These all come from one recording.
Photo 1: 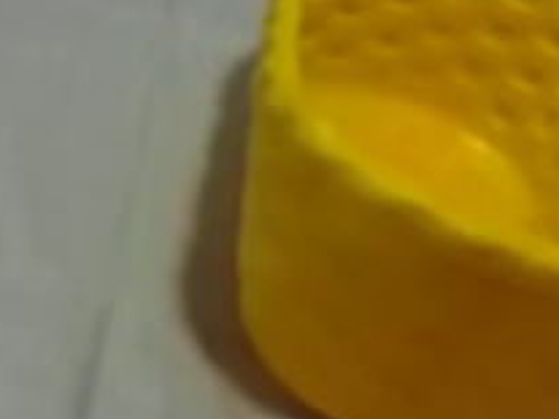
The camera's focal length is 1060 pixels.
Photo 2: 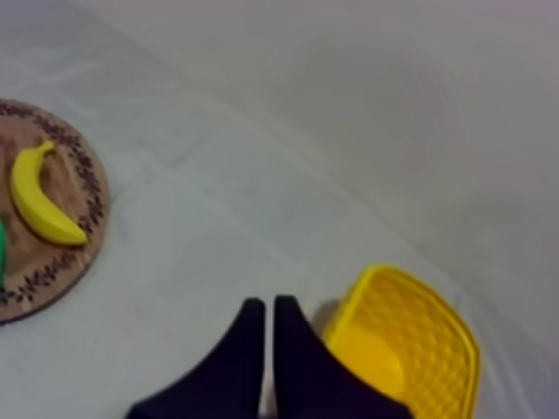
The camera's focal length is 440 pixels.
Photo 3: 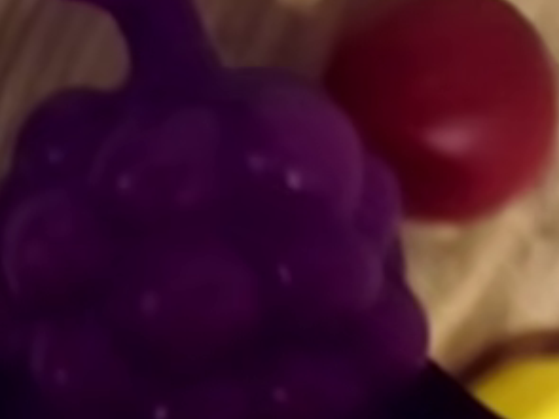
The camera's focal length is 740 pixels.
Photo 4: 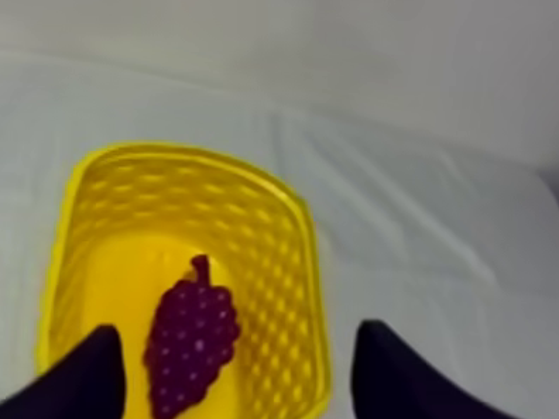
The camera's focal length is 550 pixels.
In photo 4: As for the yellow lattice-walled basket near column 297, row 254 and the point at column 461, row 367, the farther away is the point at column 461, row 367.
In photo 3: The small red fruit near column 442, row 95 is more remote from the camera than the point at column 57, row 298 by 0.045 m.
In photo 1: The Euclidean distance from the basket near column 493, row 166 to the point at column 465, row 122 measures 0.026 m.
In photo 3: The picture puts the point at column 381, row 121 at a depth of 0.139 m.
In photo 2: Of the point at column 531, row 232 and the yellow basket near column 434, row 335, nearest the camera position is the yellow basket near column 434, row 335.
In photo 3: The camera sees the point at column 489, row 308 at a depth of 0.184 m.
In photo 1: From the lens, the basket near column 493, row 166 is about 0.452 m away.
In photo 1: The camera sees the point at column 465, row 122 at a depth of 0.466 m.
